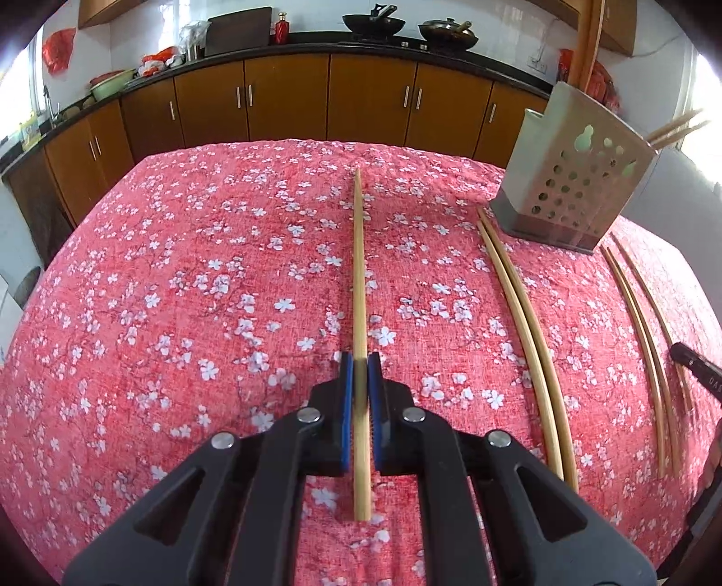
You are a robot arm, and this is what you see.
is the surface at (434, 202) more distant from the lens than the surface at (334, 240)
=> yes
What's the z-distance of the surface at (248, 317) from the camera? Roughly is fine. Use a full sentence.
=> The distance between the lens and the surface at (248, 317) is 143 mm.
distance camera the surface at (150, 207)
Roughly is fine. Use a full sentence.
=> In camera coordinates, the surface at (150, 207) has a depth of 204 mm.
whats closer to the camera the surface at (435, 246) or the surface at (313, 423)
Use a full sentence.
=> Of the surface at (435, 246) and the surface at (313, 423), the lower depth value goes to the surface at (313, 423).
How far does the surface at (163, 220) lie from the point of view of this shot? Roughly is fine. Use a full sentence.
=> The distance between the lens and the surface at (163, 220) is 192 mm.
